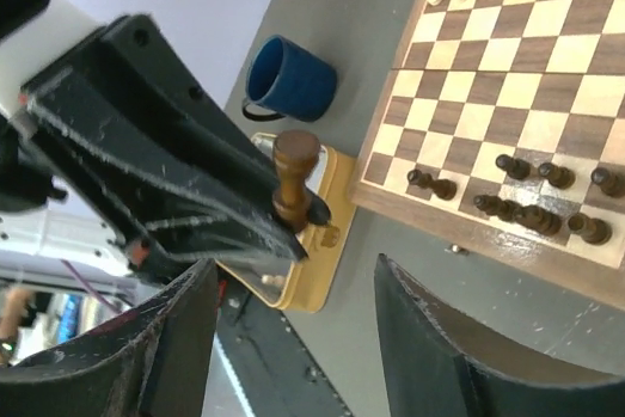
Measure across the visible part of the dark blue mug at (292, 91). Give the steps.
Physical size ~ 11.7 cm
Opposite edges: (248, 69), (326, 108)
Size in pixels = sqrt((326 - 248)**2 + (108 - 69)**2) = 87 px
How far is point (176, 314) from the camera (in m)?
0.098
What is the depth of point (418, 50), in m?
0.459
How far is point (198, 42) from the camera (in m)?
0.840
